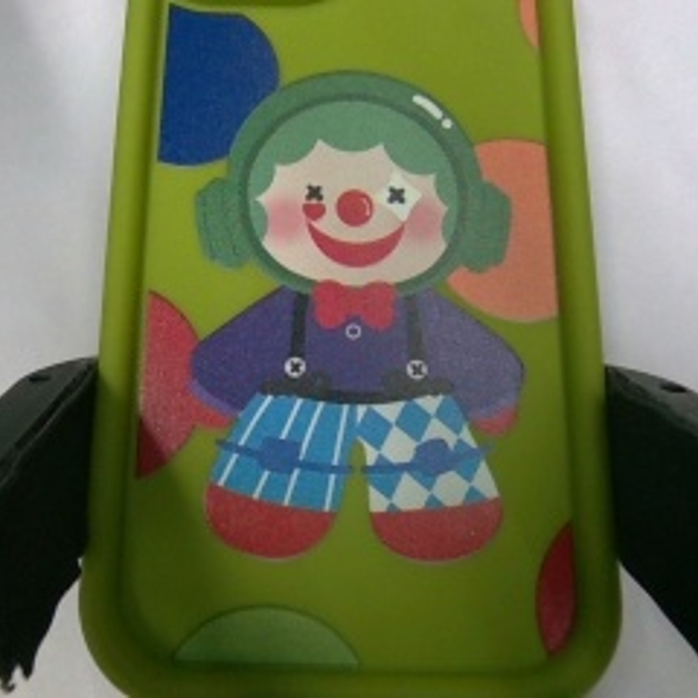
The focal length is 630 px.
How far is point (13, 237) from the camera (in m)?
0.11
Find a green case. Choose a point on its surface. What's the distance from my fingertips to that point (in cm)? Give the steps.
Where the fingertips would meet: at (332, 385), depth ~ 11.2 cm
Green case: at (353, 516), depth ~ 7.9 cm
Ahead = object depth - fingertip depth = 7.9 - 11.2 = -3.3 cm
Right of the fingertips ~ 0.0 cm
Down from the fingertips ~ 1.4 cm
Distance = sqrt(ahead**2 + right**2 + down**2) = sqrt((-3.3)**2 + 0.0**2 + 1.4**2) = 3.6 cm
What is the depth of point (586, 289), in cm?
8.5
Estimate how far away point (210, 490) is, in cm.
8.0
